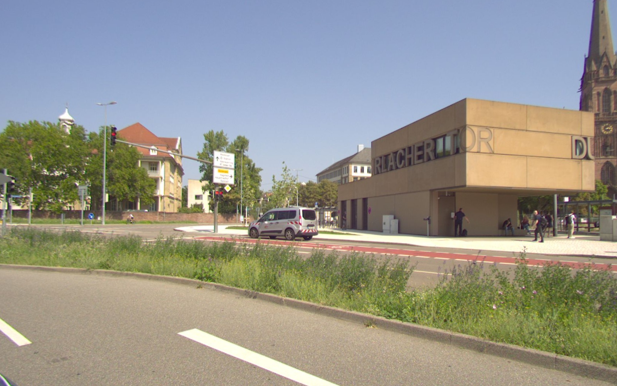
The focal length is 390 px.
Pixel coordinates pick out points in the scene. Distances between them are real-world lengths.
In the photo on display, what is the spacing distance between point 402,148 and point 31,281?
2339 centimetres

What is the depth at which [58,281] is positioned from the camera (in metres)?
8.63

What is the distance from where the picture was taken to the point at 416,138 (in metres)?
25.7

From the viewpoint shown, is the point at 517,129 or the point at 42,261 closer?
the point at 42,261

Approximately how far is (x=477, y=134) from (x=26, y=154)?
81.5 m

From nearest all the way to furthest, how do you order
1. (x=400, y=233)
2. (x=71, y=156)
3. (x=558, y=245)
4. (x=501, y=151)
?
(x=558, y=245), (x=501, y=151), (x=400, y=233), (x=71, y=156)

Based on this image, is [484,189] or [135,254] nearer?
[135,254]

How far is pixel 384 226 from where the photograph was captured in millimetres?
28946

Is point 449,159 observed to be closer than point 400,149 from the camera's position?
Yes

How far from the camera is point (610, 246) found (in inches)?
735

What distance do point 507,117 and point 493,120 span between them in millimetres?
1013

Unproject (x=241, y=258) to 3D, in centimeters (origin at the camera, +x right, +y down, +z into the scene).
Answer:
(-150, 144, 870)

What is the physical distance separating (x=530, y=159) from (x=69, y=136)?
3204 inches

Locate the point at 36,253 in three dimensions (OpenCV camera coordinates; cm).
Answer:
(-861, 186, 1250)

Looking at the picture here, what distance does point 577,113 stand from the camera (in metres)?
22.6

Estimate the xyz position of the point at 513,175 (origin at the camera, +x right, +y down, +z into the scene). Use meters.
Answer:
(11.52, -0.97, 21.26)

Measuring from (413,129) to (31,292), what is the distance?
2328 cm

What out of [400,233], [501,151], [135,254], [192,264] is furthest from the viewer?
[400,233]

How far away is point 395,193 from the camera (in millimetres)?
28394

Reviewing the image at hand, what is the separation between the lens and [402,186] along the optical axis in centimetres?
2747

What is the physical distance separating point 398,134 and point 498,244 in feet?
37.2

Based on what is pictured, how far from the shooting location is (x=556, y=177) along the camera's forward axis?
22053mm

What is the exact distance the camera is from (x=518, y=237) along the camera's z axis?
24634 mm
